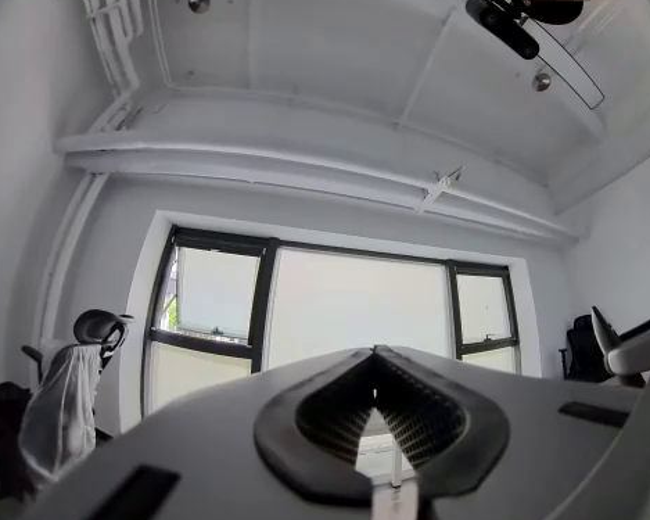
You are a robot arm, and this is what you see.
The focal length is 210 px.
How far is it from point 424,211 over to point 182,182, in feet? -> 6.4 ft
What's the depth of point 182,182 in this frame, in feet? -> 4.9 ft
If I drew a straight line from point 505,258 to point 343,218, how long would it be, in feet? -> 5.8 ft
depth of point 505,258
Measure in feet. -> 5.5 ft
Please tell me the depth of point 331,302 as seen from the camera. Measure in feet. -> 5.6 ft
Distance of point 512,319 from camera < 2 ft? Reply YES or NO. -> NO
I want to know how far point 363,247 is from point 331,302. Measure in feet. -> 1.8 ft
Looking at this photo, what's the depth of point 363,247, in feet? -> 5.8 ft
